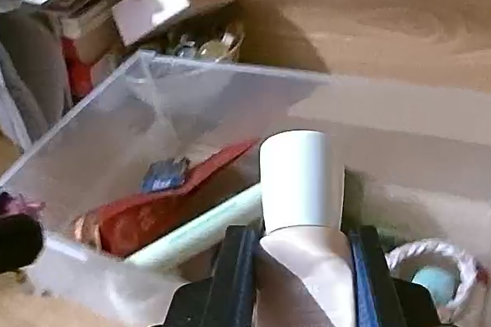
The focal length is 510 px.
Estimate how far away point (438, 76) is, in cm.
38.7
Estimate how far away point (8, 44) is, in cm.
33.8
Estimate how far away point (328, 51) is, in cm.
41.6
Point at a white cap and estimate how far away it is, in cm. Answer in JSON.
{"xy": [302, 175], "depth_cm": 12.3}
